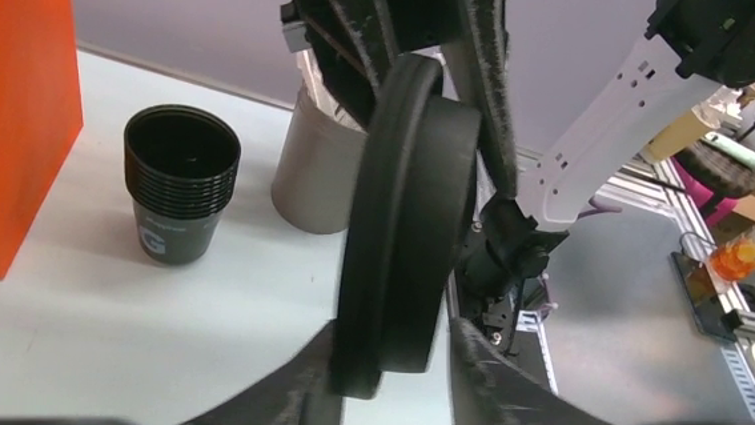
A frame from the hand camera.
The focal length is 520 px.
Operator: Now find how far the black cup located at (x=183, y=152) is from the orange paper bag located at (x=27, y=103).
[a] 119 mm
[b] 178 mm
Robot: [a] 119 mm
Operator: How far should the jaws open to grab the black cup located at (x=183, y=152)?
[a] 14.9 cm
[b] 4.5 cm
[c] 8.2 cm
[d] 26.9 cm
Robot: [c] 8.2 cm
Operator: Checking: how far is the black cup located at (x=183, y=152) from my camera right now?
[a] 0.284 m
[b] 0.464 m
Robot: [b] 0.464 m
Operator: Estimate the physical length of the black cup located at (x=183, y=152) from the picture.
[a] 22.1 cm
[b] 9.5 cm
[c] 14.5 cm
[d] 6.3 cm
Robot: [c] 14.5 cm
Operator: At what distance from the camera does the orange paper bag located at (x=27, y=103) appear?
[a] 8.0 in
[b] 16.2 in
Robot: [b] 16.2 in
